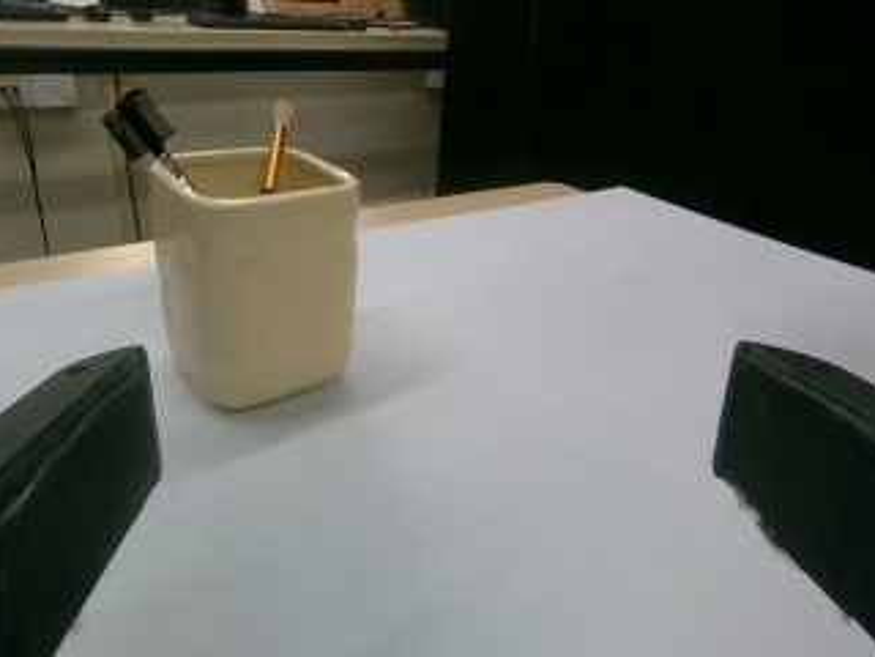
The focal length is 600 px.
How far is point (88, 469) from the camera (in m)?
0.072
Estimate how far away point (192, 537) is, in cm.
23.2
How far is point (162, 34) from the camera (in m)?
1.297
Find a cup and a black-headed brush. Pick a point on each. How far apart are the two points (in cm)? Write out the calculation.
Cup: at (255, 280), depth ≈ 25.9 cm
Black-headed brush: at (132, 130), depth ≈ 27.0 cm
Gap in the image plane ≈ 9.1 cm
Depth gap = 27.0 − 25.9 = 1.1 cm
Distance = √(gap in the image plane² + depth gap²) = √(9.1² + 1.1²) = 9.2 cm
